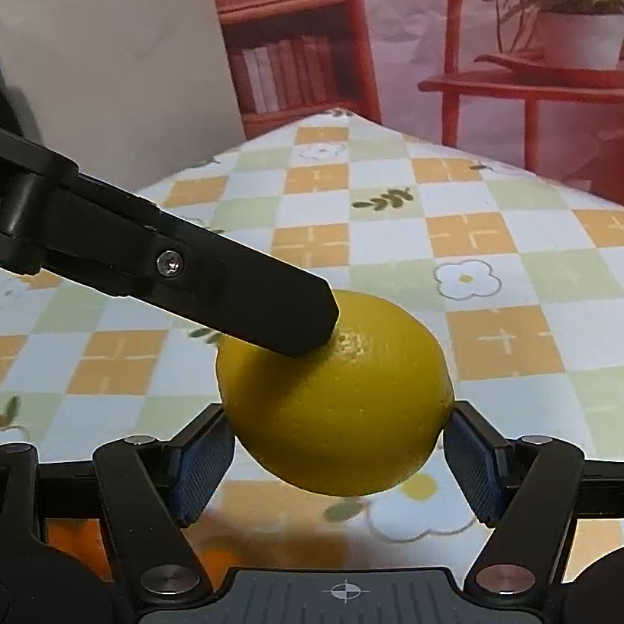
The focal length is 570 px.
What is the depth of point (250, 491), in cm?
23.6
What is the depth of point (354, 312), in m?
0.13
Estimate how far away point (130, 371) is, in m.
0.31
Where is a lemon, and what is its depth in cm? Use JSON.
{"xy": [350, 418], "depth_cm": 11.9}
